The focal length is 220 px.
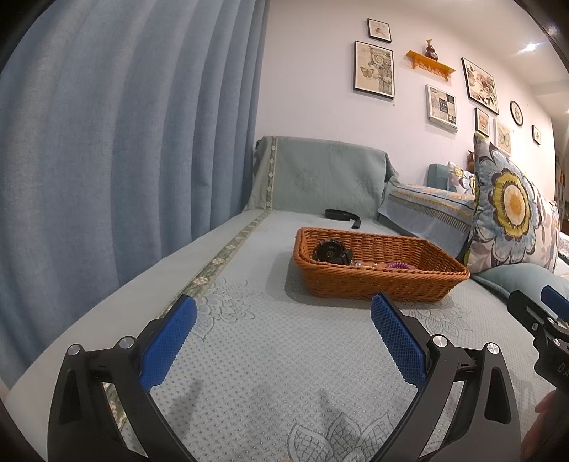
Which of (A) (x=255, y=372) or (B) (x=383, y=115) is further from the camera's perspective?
(B) (x=383, y=115)

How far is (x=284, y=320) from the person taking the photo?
249mm

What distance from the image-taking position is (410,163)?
1295mm

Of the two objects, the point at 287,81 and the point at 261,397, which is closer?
the point at 261,397

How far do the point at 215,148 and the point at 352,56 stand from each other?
125.7cm

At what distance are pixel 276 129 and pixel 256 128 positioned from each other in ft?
0.433

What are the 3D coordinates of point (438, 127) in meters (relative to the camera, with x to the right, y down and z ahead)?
(1.159, -0.814, 1.193)

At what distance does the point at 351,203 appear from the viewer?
46.52 inches

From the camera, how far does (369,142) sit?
1.288m

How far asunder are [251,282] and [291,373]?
7.19 inches

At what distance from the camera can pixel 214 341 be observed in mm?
201

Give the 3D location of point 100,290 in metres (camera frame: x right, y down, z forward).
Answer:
(-0.358, 0.109, 0.304)

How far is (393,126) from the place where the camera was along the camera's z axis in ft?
4.072

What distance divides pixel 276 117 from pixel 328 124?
34.7 cm

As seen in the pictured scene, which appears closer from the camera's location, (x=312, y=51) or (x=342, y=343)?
(x=342, y=343)

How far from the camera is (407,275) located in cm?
24.9

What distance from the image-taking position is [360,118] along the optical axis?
125.2 centimetres

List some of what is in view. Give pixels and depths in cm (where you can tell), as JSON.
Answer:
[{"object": "brown wicker basket", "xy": [377, 281], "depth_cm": 26.7}, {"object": "black strap", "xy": [343, 216], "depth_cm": 108.0}, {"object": "purple coiled band", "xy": [399, 266]}, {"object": "blue curtain", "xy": [125, 142], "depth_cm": 34.5}]
